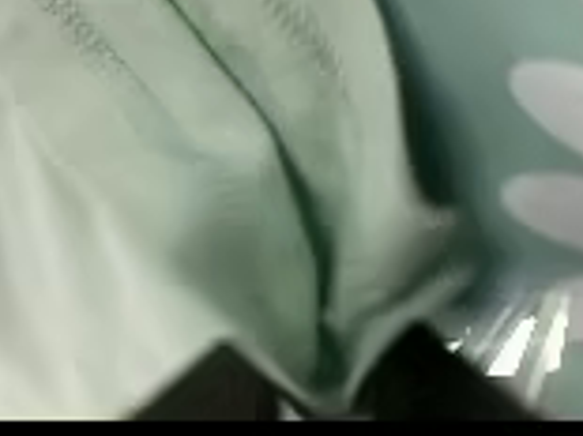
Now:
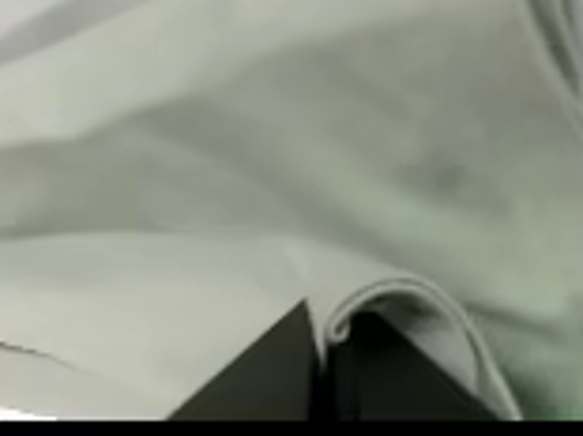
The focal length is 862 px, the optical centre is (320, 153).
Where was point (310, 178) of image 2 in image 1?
out of view
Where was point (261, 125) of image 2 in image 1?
out of view
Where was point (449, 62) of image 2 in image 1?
out of view
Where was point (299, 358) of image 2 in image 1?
on the gripper
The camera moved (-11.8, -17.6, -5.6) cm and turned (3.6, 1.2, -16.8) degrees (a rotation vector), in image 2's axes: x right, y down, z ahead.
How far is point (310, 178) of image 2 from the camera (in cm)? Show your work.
Same point in image 1: out of view, so can't triangulate
Depth: about 23.9 cm
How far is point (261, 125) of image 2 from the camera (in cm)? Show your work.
Same point in image 1: out of view, so can't triangulate
Depth: about 24.2 cm
